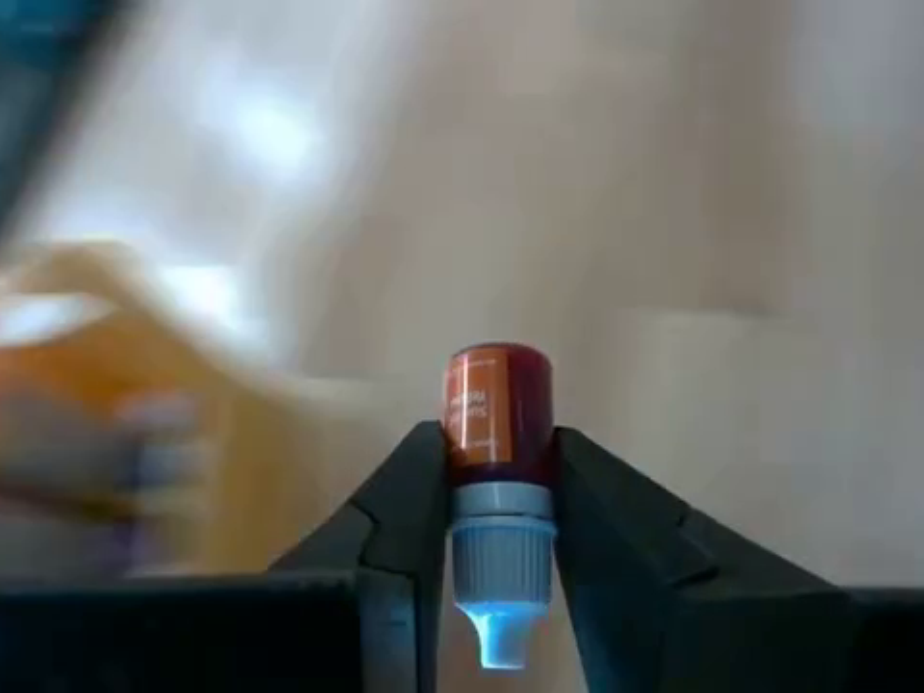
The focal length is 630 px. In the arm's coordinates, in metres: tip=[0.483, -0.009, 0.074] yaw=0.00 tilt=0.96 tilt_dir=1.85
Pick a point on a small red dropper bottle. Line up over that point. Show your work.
Small red dropper bottle: at (499, 403)
Spot straight below the gripper: (514, 463)
Offset right in the picture ≈ 0.003 m
Offset up in the picture ≈ 0.004 m
Picture right, in the arm's axes = (cos(yaw), sin(yaw)) = (cos(0.00), sin(0.00)) = (1.000, 0.000)
Picture up, in the arm's axes = (-sin(yaw), cos(yaw)) = (0.000, 1.000)
Move = offset right * picture right + offset up * picture up = 0.003 * (1.000, 0.000) + 0.004 * (0.000, 1.000) = (0.003, 0.004) m
Goal = tip + move = (0.483, -0.009) + (0.003, 0.004) = (0.486, -0.005) m
Length of the move = sqrt(0.003^2 + 0.004^2) = 0.005 m
Lined up to begin with (within 0.02 m)? 0.005 < 0.02, so yes
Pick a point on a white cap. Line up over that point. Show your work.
White cap: at (503, 563)
Spot straight below the gripper: (514, 463)
Offset right in the picture ≈ 0.002 m
Offset up in the picture ≈ -0.020 m
Picture right, in the arm's axes = (cos(yaw), sin(yaw)) = (cos(0.00), sin(0.00)) = (1.000, 0.000)
Picture up, in the arm's axes = (-sin(yaw), cos(yaw)) = (0.000, 1.000)
Move = offset right * picture right + offset up * picture up = 0.002 * (1.000, 0.000) + (-0.020) * (0.000, 1.000) = (0.002, -0.020) m
Goal = tip + move = (0.483, -0.009) + (0.002, -0.020) = (0.485, -0.029) m
Length of the move = sqrt(0.002^2 + (-0.020)^2) = 0.02010 m
Lined up to begin with (within 0.02 m)? 0.02010 >= 0.02, so no
